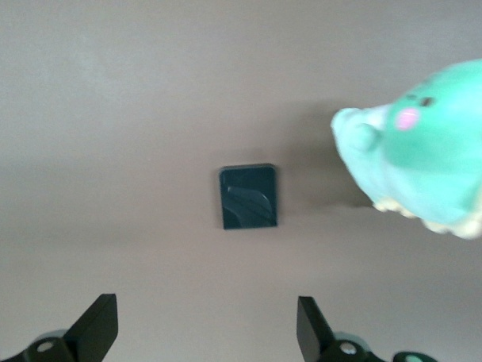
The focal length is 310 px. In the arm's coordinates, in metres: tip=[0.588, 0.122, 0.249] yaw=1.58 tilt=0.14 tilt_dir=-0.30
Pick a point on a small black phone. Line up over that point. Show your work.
Small black phone: pixel (248, 196)
Going straight down, the gripper lands at: (228, 191)
Offset right in the image ≈ 0.027 m
Offset up in the image ≈ -0.008 m
Image right, in the arm's axes = (cos(yaw), sin(yaw)) = (cos(1.58), sin(1.58)) = (-0.009, 1.000)
Image up, in the arm's axes = (-sin(yaw), cos(yaw)) = (-1.000, -0.009)
Move = offset right * image right + offset up * image up = 0.027 * (-0.009, 1.000) + (-0.008) * (-1.000, -0.009) = (0.008, 0.027) m
New position = tip + move = (0.588, 0.122) + (0.008, 0.027) = (0.596, 0.149) m
Length of the move = sqrt(0.008^2 + 0.027^2) = 0.028 m
Lined up before the move (within 0.02 m)? 0.028 >= 0.02, so no
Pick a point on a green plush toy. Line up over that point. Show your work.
Green plush toy: pixel (418, 159)
Going straight down, the gripper lands at: (228, 191)
Offset right in the image ≈ 0.150 m
Offset up in the image ≈ 0.065 m
Image right, in the arm's axes = (cos(yaw), sin(yaw)) = (cos(1.58), sin(1.58)) = (-0.009, 1.000)
Image up, in the arm's axes = (-sin(yaw), cos(yaw)) = (-1.000, -0.009)
Move = offset right * image right + offset up * image up = 0.150 * (-0.009, 1.000) + 0.065 * (-1.000, -0.009) = (-0.066, 0.149) m
New position = tip + move = (0.588, 0.122) + (-0.066, 0.149) = (0.522, 0.271) m
Length of the move = sqrt((-0.066)^2 + 0.149^2) = 0.163 m
Lined up before the move (within 0.02 m)? 0.163 >= 0.02, so no
